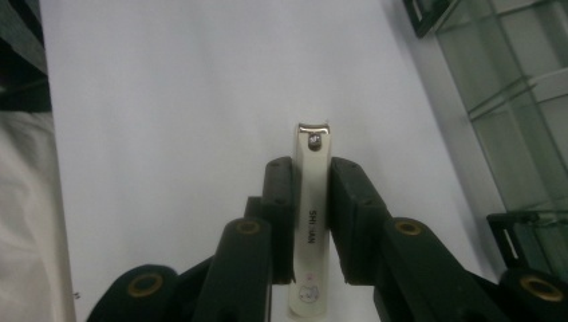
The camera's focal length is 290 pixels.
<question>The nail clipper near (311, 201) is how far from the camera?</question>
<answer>3.4 in</answer>
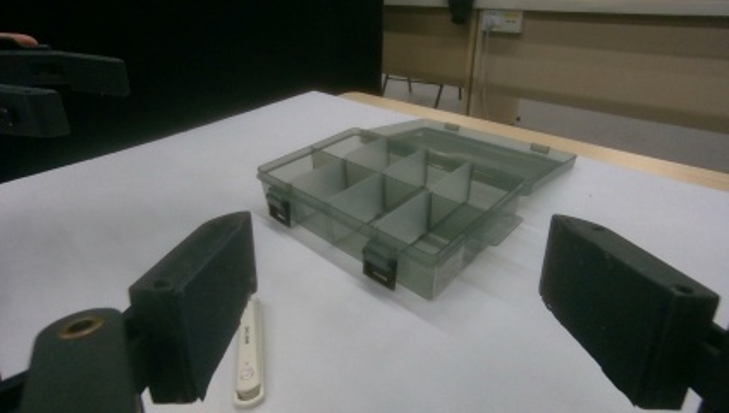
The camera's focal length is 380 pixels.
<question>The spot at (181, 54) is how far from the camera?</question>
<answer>32.4 in</answer>
